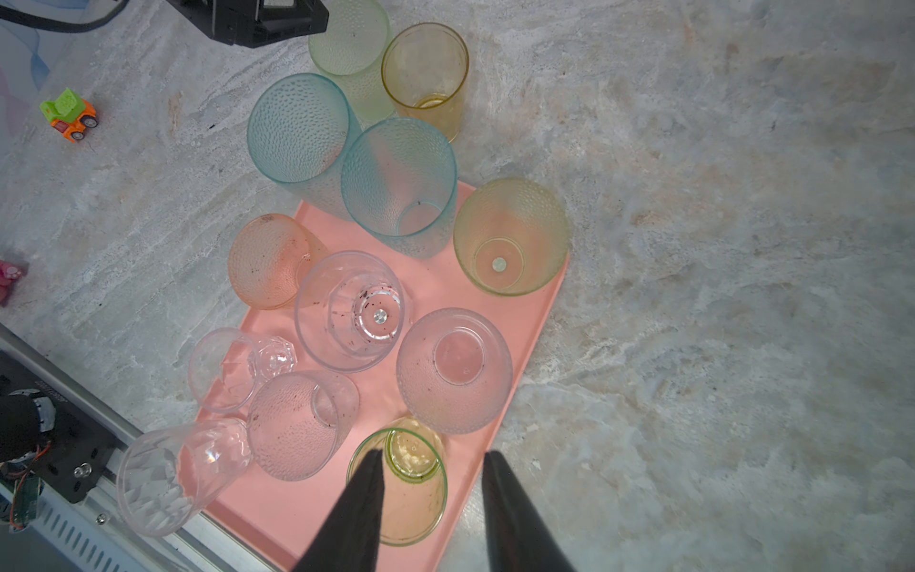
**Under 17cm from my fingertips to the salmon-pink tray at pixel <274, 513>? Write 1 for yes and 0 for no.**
0

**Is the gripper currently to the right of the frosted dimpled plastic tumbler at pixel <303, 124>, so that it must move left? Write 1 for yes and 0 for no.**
1

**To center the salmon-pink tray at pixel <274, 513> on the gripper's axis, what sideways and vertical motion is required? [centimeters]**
left 15.2cm, then down 24.0cm

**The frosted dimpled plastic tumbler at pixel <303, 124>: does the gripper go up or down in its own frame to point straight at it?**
up

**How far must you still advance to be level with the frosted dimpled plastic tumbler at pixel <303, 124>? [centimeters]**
19.4cm

